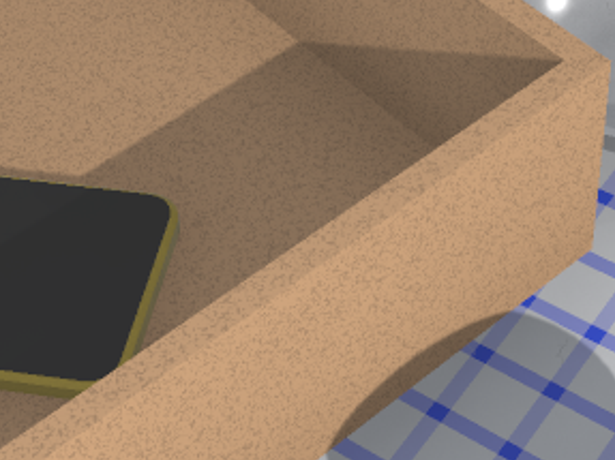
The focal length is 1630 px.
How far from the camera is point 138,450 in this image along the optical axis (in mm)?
365

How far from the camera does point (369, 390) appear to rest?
423 millimetres

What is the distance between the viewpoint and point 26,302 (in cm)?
45.0

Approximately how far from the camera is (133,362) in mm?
357

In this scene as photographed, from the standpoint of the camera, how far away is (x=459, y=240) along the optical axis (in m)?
0.408
